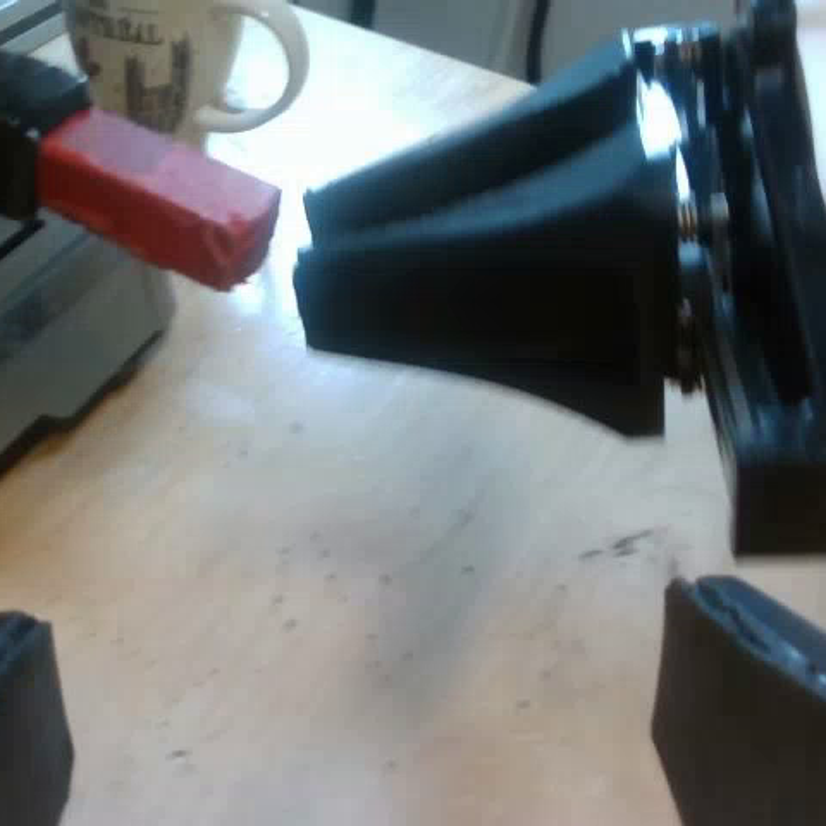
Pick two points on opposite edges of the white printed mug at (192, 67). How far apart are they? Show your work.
Real size ≈ 9.4 cm
Endpoints: (81, 67), (307, 67)
Apparent size = 307 - 81 = 226 px
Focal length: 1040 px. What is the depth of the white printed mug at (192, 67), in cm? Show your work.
Depth = focal length * real size / apparent size = 1040 * 9.4 / 226 = 43.3 cm
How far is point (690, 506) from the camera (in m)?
0.373
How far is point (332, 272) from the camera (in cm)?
20.7
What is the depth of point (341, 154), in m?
0.515
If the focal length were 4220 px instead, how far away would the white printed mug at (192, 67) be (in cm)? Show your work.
Depth = focal length * real size / apparent size = 4220 * 9.4 / 226 = 175.5 cm
